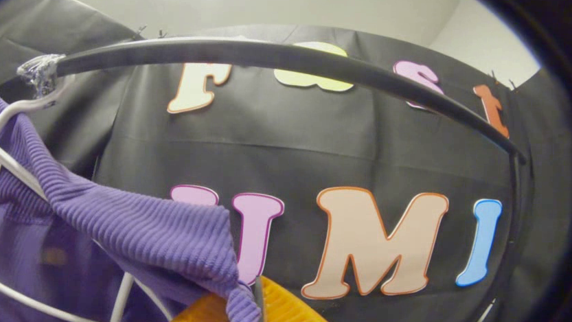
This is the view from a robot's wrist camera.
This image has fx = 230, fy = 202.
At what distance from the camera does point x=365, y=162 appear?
49.3 cm
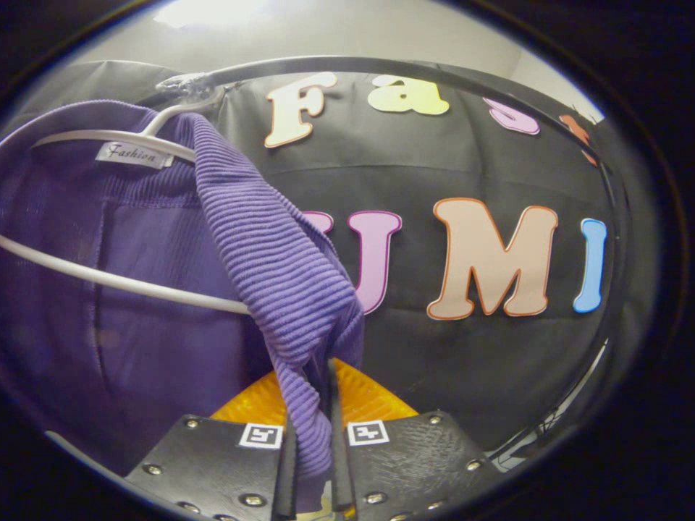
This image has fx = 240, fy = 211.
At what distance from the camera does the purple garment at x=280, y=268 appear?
9.7 cm
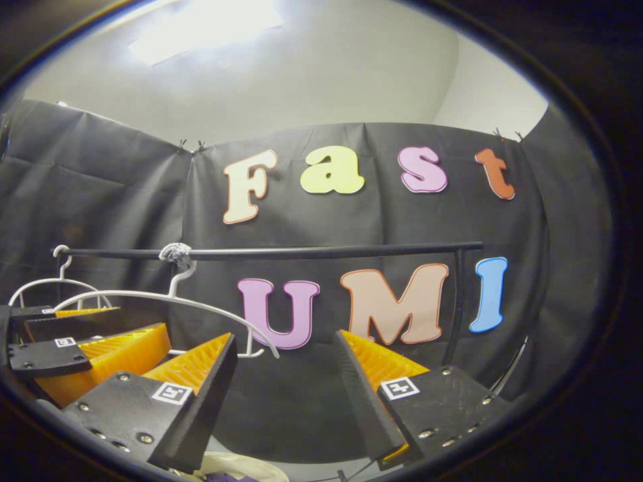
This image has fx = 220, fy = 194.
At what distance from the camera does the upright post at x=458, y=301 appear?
27.8 cm
